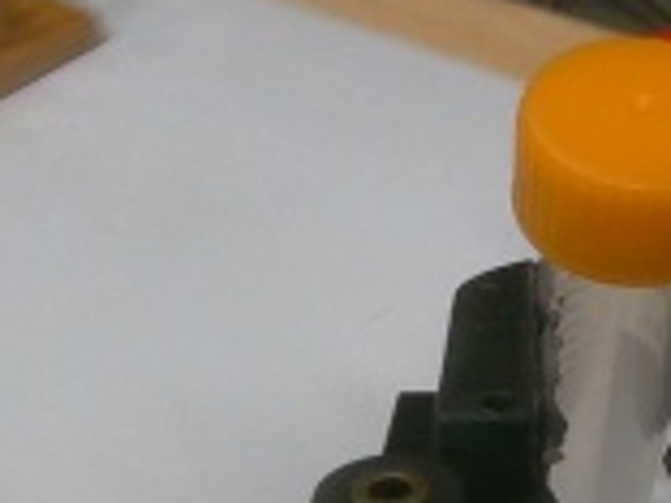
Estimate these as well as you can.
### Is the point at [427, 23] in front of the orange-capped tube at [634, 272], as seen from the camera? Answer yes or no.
No.

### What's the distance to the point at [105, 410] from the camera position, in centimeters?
About 30.6cm from the camera.

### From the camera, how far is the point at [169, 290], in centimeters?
Close to 34.2cm.

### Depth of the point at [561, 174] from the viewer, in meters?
I'd say 0.061m.

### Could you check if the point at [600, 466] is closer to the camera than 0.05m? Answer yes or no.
No.

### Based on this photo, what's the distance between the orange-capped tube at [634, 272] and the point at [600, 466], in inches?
Around 1.3in.

